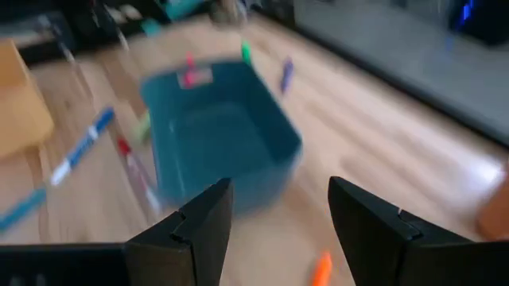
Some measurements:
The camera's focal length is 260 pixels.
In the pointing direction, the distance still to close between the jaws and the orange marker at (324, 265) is 9.1cm.
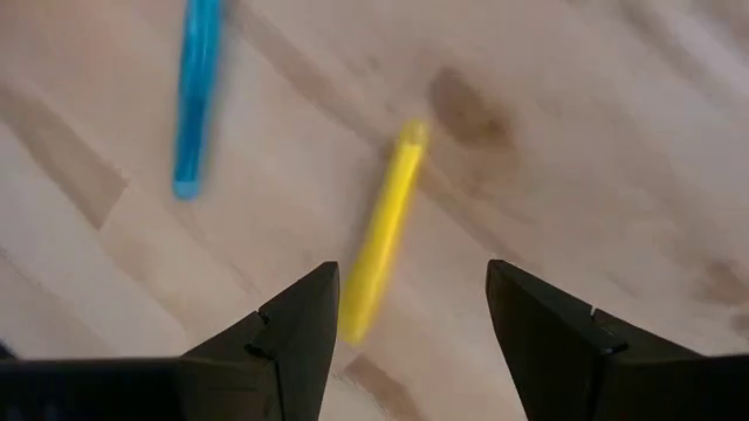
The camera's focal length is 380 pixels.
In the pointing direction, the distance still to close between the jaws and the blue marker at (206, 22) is 5.8cm.
